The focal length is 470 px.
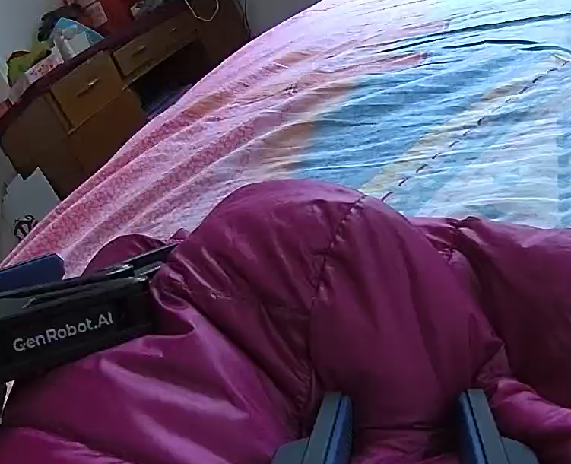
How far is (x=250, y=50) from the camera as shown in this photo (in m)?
0.746

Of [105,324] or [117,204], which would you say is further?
[117,204]

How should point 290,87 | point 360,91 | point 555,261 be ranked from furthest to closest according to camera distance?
point 290,87 > point 360,91 > point 555,261

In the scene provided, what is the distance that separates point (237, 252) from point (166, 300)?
27 mm

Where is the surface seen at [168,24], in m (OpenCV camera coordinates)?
(-0.512, -0.834, 1.737)

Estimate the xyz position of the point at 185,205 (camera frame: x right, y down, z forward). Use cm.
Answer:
(-6.9, -1.8, 31.4)

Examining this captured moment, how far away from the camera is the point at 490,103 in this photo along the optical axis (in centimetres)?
25.2

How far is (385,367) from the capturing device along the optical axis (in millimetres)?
106

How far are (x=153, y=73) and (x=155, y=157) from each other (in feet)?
5.319

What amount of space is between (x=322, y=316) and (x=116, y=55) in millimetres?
1703

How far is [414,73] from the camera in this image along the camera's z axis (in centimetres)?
33.8

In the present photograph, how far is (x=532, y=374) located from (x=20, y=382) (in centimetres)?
15.0

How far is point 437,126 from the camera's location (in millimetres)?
254

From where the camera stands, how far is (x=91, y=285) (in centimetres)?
14.0

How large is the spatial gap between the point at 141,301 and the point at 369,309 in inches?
2.79

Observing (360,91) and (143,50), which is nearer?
(360,91)

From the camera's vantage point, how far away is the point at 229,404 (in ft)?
0.361

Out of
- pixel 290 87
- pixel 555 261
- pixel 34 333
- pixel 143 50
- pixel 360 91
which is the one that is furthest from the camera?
pixel 143 50

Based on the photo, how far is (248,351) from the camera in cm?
12.1

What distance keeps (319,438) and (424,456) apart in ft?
0.094

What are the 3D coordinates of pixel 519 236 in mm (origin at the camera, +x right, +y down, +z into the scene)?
(60, 0, 110)

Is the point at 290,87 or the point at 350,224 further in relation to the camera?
the point at 290,87

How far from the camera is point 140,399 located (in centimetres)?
11.0
